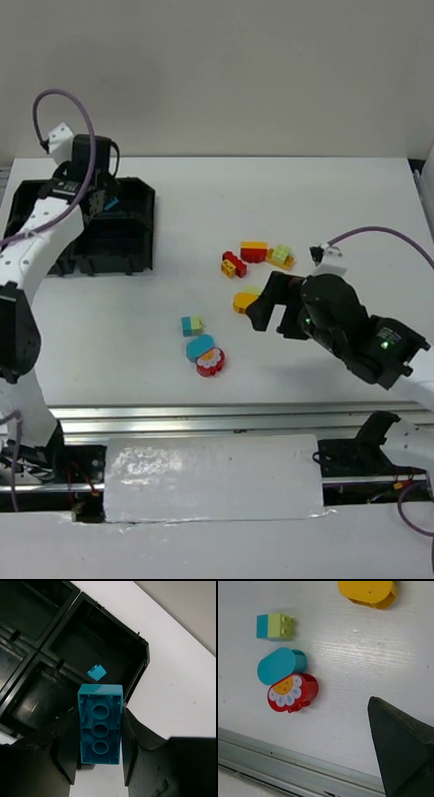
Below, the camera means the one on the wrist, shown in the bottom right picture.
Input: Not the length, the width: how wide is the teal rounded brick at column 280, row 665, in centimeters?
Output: 3.7 centimeters.
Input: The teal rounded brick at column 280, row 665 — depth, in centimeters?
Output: 34.6 centimeters.
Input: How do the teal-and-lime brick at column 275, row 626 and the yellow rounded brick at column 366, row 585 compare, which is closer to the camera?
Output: The yellow rounded brick.
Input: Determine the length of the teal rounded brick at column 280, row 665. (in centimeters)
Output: 6.9 centimeters.
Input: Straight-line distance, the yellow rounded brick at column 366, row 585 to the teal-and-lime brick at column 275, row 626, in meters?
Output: 0.126 meters.
